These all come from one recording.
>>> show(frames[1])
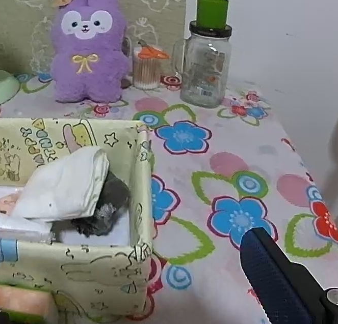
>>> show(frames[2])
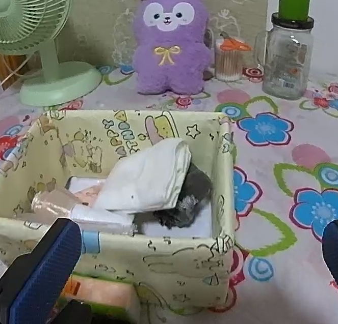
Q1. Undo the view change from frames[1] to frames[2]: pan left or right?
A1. Right.

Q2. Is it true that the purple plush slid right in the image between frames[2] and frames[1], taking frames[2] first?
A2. No.

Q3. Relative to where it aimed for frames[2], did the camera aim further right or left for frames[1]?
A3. Right.

